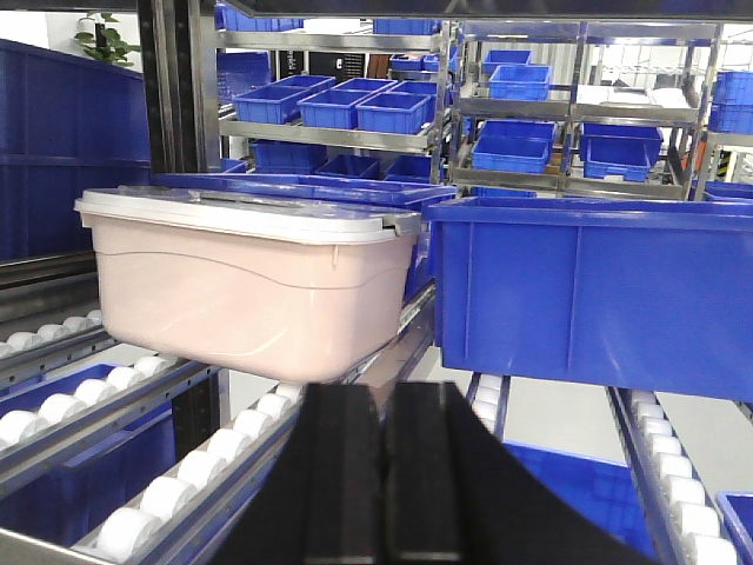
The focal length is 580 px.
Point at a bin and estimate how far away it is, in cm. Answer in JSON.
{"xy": [241, 284], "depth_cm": 50.6}
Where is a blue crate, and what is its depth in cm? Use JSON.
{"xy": [588, 296], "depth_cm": 55.8}
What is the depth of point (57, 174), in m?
1.025
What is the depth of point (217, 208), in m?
0.490
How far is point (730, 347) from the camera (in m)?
0.536
